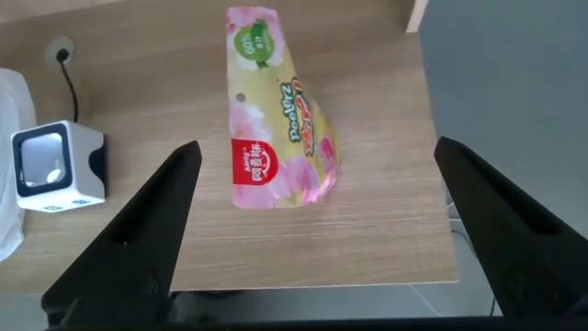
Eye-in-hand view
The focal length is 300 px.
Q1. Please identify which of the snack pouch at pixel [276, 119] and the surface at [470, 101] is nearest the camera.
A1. The snack pouch at pixel [276, 119]

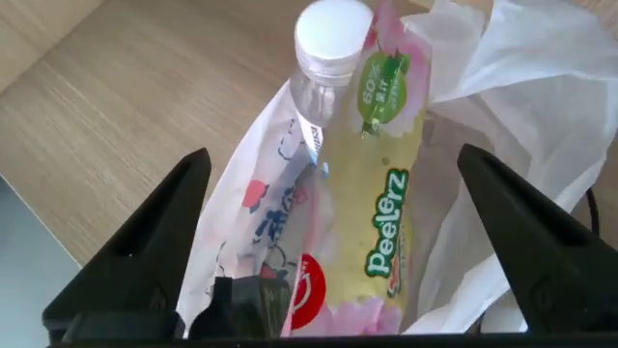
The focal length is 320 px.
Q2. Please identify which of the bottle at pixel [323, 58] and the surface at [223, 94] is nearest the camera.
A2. The bottle at pixel [323, 58]

